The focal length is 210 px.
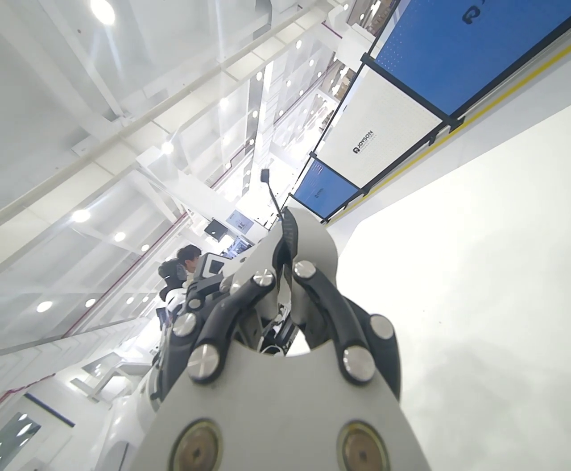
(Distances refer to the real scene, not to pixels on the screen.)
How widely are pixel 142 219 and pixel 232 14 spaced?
6.999 m

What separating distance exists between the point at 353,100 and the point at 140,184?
20.884ft

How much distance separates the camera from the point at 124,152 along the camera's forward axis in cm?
489.5

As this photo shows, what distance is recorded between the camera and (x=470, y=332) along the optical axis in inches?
7.81

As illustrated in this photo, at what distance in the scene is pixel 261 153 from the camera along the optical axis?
786.0 centimetres

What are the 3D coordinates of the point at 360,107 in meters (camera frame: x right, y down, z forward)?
(0.820, -1.339, 2.279)

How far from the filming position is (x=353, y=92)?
2210 mm

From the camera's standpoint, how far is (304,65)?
814.2cm

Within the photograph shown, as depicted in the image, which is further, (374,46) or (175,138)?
(175,138)

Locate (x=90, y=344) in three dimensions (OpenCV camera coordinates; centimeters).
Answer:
(-638.3, 383.1, 633.1)

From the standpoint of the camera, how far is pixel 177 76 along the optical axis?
224.18 inches

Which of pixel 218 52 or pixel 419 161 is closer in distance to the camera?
pixel 419 161

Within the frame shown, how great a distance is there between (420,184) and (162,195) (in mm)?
7477

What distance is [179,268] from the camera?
173.9 cm

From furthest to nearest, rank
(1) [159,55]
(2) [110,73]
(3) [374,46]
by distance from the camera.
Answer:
(1) [159,55]
(2) [110,73]
(3) [374,46]

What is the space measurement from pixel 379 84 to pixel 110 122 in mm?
6084

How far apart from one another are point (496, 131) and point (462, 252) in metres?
1.758

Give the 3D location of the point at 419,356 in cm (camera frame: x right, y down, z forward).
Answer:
(14.8, 14.8, 22.6)

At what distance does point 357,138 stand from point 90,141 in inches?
237.67

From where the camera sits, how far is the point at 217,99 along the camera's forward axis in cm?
601.9

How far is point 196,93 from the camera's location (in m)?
5.864

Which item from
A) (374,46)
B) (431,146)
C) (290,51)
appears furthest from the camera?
(290,51)
